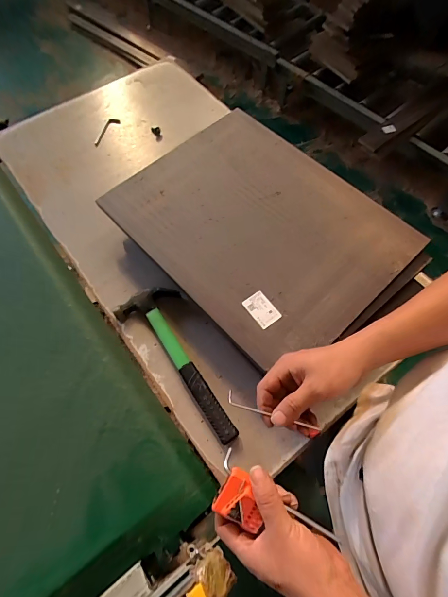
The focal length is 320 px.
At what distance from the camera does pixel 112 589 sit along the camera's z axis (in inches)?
16.96

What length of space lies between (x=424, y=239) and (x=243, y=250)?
1.105 ft

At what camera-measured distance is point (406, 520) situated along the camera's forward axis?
297 millimetres

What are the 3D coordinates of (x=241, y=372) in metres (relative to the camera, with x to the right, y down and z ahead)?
(0.032, 0.136, 0.591)

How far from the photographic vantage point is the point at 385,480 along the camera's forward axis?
0.336 m

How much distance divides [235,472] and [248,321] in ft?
0.782

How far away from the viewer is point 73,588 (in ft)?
1.391

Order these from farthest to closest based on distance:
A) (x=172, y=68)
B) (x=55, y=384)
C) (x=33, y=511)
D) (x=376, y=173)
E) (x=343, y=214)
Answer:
(x=376, y=173), (x=172, y=68), (x=343, y=214), (x=55, y=384), (x=33, y=511)

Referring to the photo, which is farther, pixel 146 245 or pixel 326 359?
pixel 146 245

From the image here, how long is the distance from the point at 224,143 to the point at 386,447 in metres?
0.619

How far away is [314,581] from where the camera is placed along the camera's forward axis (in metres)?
0.296

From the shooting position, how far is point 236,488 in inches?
13.80

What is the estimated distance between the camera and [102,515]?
0.460 meters

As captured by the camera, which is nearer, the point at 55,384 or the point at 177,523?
the point at 177,523

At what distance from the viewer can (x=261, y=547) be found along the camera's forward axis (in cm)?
32.5

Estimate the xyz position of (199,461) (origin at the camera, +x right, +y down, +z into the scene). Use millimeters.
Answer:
(-40, 263, 517)

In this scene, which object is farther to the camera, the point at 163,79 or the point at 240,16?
the point at 240,16

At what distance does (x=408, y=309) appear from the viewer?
1.305ft

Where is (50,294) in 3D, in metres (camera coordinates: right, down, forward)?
(-0.326, -0.008, 0.608)

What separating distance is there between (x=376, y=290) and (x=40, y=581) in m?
0.655

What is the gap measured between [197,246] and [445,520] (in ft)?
1.610

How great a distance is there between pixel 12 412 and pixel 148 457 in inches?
9.86

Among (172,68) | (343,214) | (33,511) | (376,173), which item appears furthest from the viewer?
(376,173)
